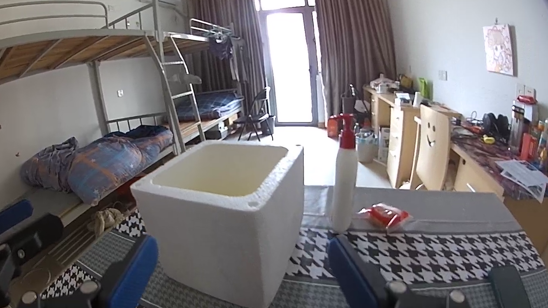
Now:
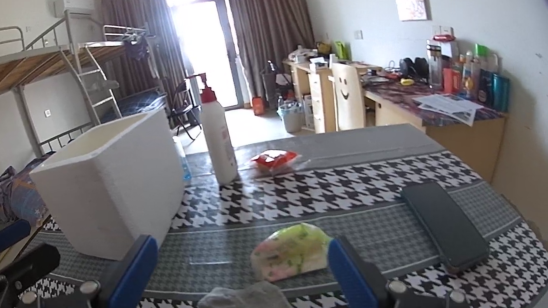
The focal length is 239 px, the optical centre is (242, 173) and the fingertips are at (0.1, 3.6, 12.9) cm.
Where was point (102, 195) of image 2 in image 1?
[247, 247]
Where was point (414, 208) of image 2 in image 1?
[496, 290]
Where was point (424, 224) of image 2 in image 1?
[501, 306]
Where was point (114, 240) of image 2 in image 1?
[237, 288]
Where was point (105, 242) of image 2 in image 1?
[223, 286]
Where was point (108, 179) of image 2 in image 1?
[263, 234]
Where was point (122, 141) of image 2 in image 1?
[279, 190]
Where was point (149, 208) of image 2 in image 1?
[279, 259]
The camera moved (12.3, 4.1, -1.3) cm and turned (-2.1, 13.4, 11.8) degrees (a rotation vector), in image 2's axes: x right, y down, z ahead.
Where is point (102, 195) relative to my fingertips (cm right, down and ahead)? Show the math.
Match in image 1: (247, 247)
Lens distortion: too large to triangulate
Depth by eye ≈ 23.0 cm
Right of the camera ≈ -15.4 cm
Down from the camera ≈ 2.4 cm
From the fingertips = (right, down, depth) - fingertips = (-15.4, 2.4, 23.0) - (0.1, 3.6, 12.9) = (-15.5, -1.2, 10.1) cm
If I closed now, would that point be between the fingertips? no
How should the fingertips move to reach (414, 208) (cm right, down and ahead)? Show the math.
Match in image 1: (496, 290)
Lens distortion: too large to triangulate
Depth by eye ≈ 25.4 cm
Right of the camera ≈ 22.7 cm
Down from the camera ≈ 4.7 cm
From the fingertips = (right, down, depth) - fingertips = (22.7, 4.7, 25.4) - (0.1, 3.6, 12.9) = (22.6, 1.1, 12.5) cm
If I closed now, would that point be between the fingertips? no
